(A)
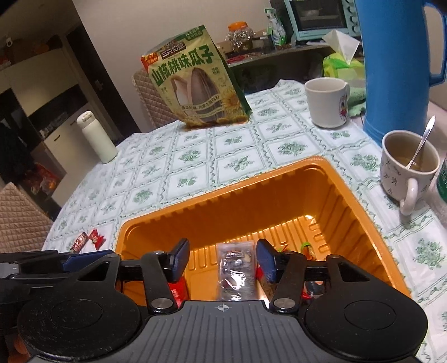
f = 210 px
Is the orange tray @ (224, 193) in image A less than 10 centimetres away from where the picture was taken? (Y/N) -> N
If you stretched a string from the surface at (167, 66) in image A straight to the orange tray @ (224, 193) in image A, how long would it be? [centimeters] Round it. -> roughly 35 centimetres
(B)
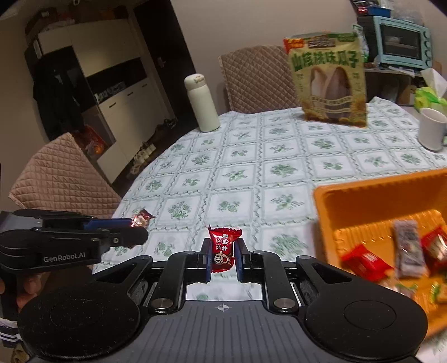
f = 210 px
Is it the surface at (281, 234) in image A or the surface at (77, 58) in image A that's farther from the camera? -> It would be the surface at (77, 58) in image A.
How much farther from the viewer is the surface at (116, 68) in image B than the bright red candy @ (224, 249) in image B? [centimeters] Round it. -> By about 192 centimetres.
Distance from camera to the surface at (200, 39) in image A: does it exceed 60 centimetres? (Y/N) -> N
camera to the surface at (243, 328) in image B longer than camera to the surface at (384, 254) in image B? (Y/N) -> N
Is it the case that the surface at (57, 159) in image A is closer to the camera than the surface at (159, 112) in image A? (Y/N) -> N
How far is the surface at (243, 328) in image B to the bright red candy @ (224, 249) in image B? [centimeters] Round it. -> Somewhere around 8 centimetres.
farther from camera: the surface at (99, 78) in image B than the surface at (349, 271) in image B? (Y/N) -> Y
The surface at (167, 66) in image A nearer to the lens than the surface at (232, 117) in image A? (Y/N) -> Y
